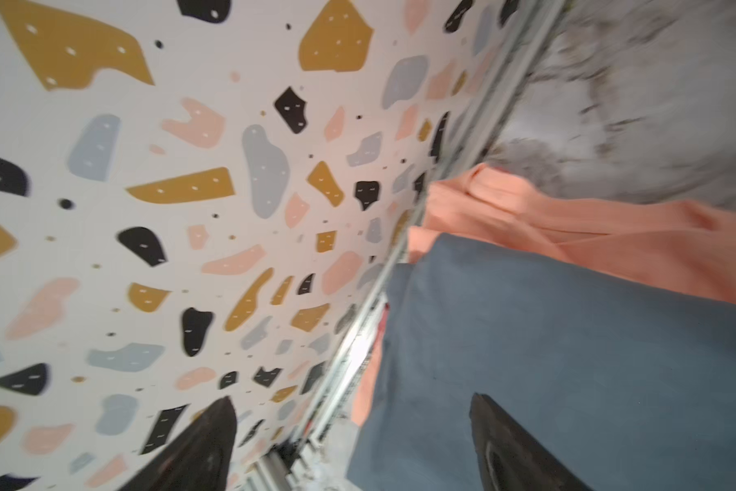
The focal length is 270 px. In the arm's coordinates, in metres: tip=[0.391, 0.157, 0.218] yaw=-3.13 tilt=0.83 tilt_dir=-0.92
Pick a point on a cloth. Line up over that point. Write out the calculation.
Cloth: at (613, 362)
Where the gripper would land: (447, 355)
Gap right in the picture ~ 0.090 m
Gap up in the picture ~ 0.006 m, ignoring height (the point only appears below the landing spot because of the viewpoint)
Picture right, in the arm's axes = (cos(yaw), sin(yaw)) = (cos(-3.13), sin(-3.13)) = (-1.000, -0.012)
Picture up, in the arm's axes = (-sin(yaw), cos(yaw)) = (0.012, -1.000)
Move = gap right * picture right + gap up * picture up = 0.090 * (-1.000, -0.012) + 0.006 * (0.012, -1.000) = (-0.090, -0.007) m
Target = tip + move = (0.391, 0.157) + (-0.090, -0.007) = (0.301, 0.150) m
Distance to move = sqrt((-0.090)**2 + (-0.007)**2) = 0.090 m
Lined up already (within 0.02 m)? 0.090 >= 0.02, so no
